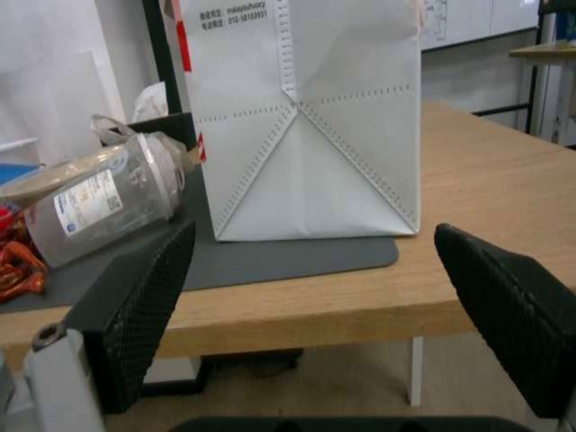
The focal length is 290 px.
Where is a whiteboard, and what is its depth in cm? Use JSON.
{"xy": [453, 21], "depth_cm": 225.4}
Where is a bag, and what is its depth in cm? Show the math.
Location: (305, 86)
Edge pixels: (194, 120), (419, 120)
Size in pixels = 419 − 194 = 225 px
Physical size ≈ 19.0 cm
Depth = focal length × physical size ÷ size in pixels = 290 × 19.0 ÷ 225 = 24.5 cm
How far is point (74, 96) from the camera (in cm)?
80.1
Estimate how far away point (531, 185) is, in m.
0.262
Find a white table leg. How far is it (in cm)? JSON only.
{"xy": [417, 387], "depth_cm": 94.3}
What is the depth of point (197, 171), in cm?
54.5
